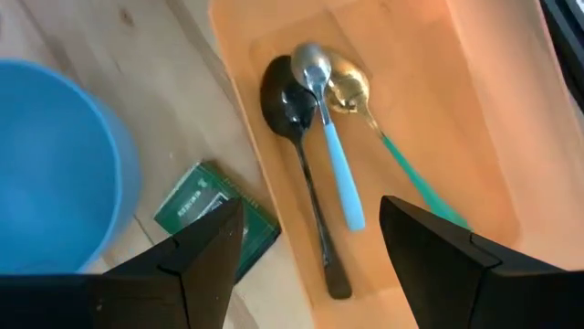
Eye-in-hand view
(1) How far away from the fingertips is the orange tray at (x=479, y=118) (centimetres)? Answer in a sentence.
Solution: Measured from the fingertips, the orange tray at (x=479, y=118) is 19.8 centimetres away.
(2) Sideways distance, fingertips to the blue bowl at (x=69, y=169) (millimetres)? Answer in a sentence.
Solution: Lining my fingers up with the blue bowl at (x=69, y=169) takes a sideways move of 195 millimetres left.
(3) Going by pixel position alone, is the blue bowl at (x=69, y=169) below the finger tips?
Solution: No.
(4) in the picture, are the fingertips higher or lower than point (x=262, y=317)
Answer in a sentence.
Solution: The fingertips are higher in the picture.
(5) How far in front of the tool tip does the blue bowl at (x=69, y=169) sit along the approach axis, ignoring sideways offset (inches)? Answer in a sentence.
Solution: Projected onto the approach axis, the distance from the fingertips to the blue bowl at (x=69, y=169) comes to 5.2 inches.
